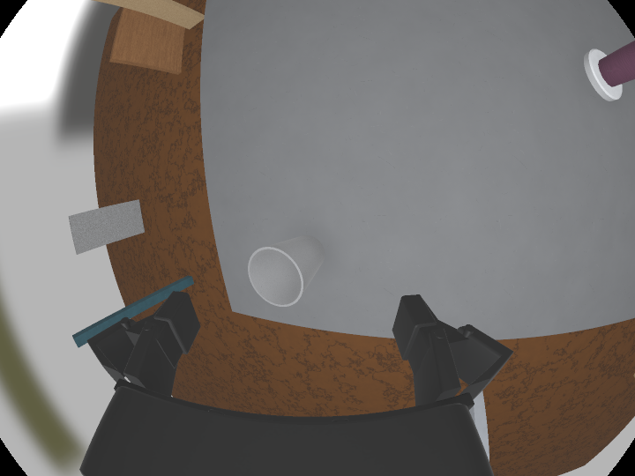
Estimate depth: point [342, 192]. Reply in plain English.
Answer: Roughly 33.5 cm.
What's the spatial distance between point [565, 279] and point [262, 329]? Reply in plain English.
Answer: My estimate is 183.5 cm.
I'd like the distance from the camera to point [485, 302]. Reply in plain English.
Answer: 28.8 cm from the camera.
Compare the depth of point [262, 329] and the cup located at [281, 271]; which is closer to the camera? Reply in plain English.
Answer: The cup located at [281, 271] is closer.
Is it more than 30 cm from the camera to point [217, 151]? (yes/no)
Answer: yes
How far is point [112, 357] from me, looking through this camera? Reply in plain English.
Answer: Estimated at 6.5 cm.
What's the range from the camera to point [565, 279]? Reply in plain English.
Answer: Roughly 21.8 cm from the viewpoint.
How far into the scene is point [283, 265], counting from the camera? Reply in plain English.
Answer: Depth: 36.4 cm.
